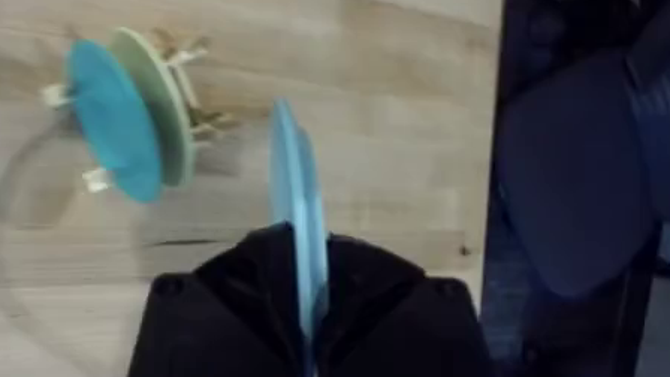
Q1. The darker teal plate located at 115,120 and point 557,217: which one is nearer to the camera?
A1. That would be the darker teal plate located at 115,120.

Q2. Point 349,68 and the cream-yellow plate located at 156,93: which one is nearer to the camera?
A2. That would be the cream-yellow plate located at 156,93.

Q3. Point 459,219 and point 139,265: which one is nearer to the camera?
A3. That would be point 139,265.

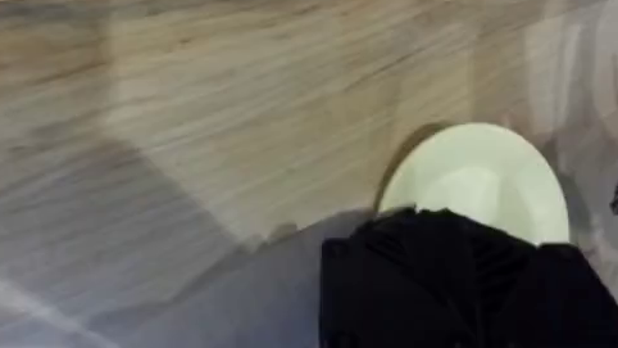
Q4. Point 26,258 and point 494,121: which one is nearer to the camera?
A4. That would be point 26,258.

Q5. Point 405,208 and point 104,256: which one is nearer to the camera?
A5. That would be point 104,256.

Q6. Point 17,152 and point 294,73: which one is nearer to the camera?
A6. That would be point 17,152.

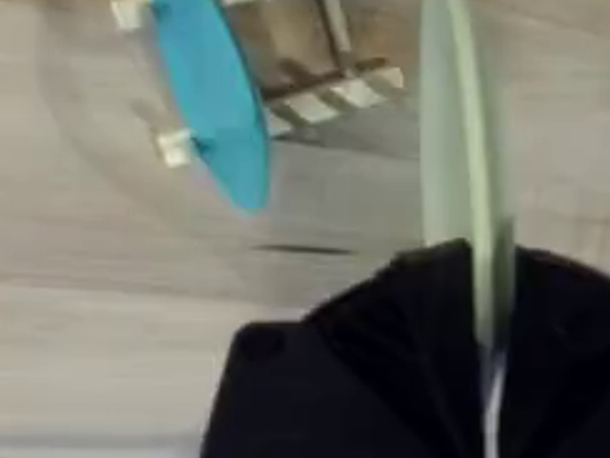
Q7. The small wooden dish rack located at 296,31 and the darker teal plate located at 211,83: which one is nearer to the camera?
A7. That would be the darker teal plate.

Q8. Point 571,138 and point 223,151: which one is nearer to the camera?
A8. That would be point 223,151.

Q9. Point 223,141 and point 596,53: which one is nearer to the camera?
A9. That would be point 223,141.

